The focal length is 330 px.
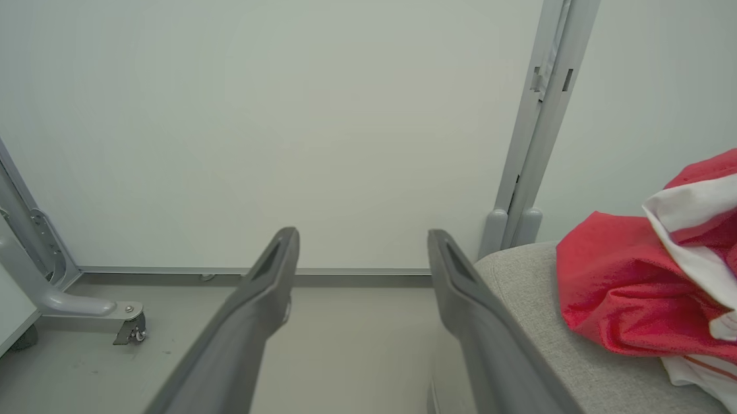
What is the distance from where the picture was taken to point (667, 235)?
0.225 meters

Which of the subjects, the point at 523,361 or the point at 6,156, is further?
the point at 6,156

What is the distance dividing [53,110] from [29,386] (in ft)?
1.744

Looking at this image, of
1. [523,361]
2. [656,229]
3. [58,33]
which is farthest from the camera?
[58,33]

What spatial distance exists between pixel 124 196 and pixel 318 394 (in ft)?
1.817

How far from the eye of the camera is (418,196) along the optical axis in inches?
25.76

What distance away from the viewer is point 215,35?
19.37 inches

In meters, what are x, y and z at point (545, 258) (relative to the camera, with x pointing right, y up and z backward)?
(0.200, -0.059, -0.374)

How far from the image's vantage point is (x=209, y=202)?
647mm

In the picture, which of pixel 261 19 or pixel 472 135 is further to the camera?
pixel 472 135

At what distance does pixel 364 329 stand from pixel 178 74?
1.985ft

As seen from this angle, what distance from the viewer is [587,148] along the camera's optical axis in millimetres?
611

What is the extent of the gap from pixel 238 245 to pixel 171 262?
0.586 ft

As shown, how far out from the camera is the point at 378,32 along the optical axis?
50.4cm

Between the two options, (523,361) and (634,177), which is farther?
(634,177)

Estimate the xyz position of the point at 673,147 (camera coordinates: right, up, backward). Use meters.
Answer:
(0.570, 0.111, -0.612)

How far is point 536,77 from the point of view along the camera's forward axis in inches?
21.65

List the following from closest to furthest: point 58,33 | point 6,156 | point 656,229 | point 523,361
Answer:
point 523,361, point 656,229, point 58,33, point 6,156

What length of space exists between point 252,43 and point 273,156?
7.57 inches

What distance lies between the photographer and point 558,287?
0.306 m

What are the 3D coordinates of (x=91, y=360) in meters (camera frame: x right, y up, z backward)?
(-0.566, -0.315, -0.607)

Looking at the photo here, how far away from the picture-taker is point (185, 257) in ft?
2.364

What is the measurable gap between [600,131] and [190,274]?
0.973 m
